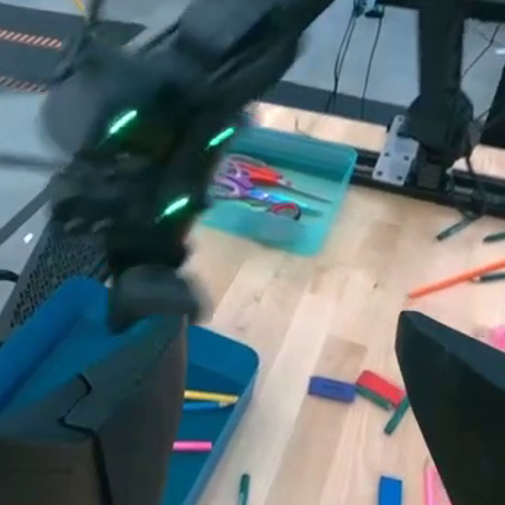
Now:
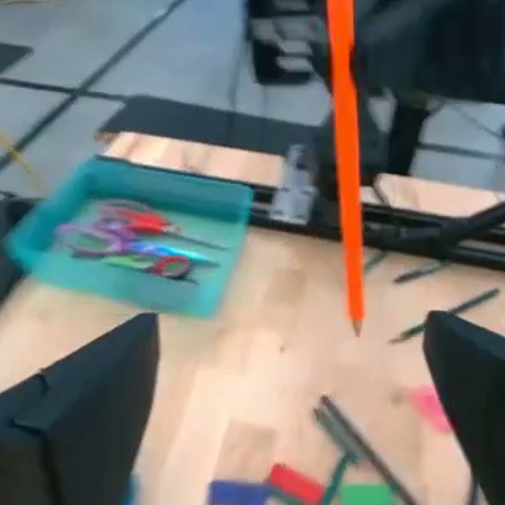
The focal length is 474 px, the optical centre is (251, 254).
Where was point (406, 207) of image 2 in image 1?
[496, 175]
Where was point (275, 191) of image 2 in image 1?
[377, 156]
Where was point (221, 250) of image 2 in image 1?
[325, 202]
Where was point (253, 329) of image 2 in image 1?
[350, 268]
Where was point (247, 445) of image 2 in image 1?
[341, 356]
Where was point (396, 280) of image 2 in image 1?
[485, 239]
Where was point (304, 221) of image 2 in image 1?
[402, 182]
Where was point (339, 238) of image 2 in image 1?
[433, 199]
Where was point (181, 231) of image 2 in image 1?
[291, 184]
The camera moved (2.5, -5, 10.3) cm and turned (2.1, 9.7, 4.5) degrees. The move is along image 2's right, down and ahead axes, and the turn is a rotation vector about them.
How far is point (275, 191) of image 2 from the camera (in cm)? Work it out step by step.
In image 1: (377, 156)
Lens distortion: small
Without the rotation = (377, 156) rotated by (-2.1, -9.7, -4.5) degrees = (286, 170)
Shift in y = 170 − 191 = -21 px
Pixels from centre = 170 − 254 = -84 px
Depth = (focal length × move down − pixels from centre × move ahead) / shift = (474 × (-5) − (-84) × 10.3) / (-21) = (-2370 − (-865.2)) / (-21) = -1504.8 / (-21) = 71.7 cm
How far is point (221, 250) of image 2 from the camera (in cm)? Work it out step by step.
In image 1: (325, 202)
Lens distortion: small
Without the rotation = (325, 202) rotated by (-2.1, -9.7, -4.5) degrees = (241, 218)
Shift in y = 218 − 250 = -32 px
Pixels from centre = 218 − 254 = -36 px
Depth = (focal length × move down − pixels from centre × move ahead) / shift = (474 × (-5) − (-36) × 10.3) / (-32) = (-2370 − (-370.8)) / (-32) = -1999.2 / (-32) = 62.5 cm
